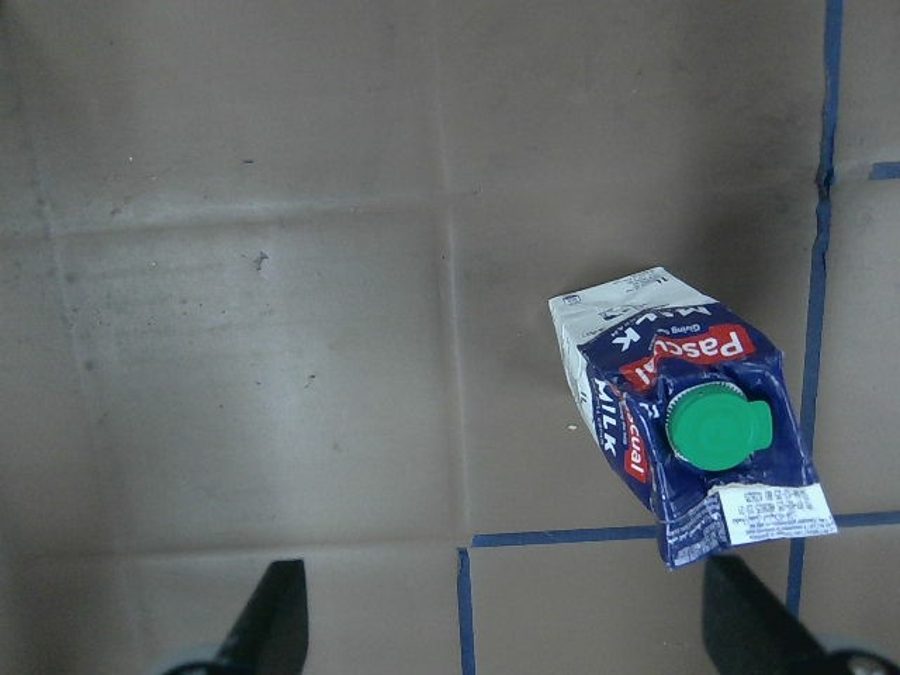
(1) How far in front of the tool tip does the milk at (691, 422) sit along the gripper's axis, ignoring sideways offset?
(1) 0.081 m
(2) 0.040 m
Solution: 1
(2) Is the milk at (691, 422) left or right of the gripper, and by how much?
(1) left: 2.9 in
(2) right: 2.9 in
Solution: 2
